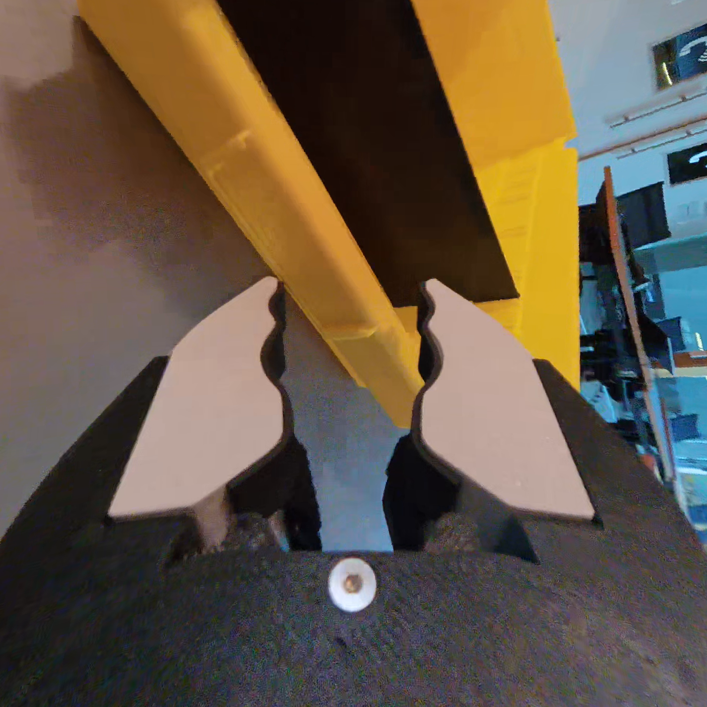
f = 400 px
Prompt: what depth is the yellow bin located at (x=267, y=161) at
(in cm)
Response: The yellow bin located at (x=267, y=161) sits about 10.9 centimeters away.

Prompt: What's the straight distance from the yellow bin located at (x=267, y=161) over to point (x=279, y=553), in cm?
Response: Around 9.8 centimeters, point to point.

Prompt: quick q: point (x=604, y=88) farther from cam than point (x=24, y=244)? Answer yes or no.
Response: yes

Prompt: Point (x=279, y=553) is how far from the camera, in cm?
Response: I'd say 5.7 centimeters.

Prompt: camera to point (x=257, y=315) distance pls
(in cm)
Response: Looks like 10.5 centimeters.

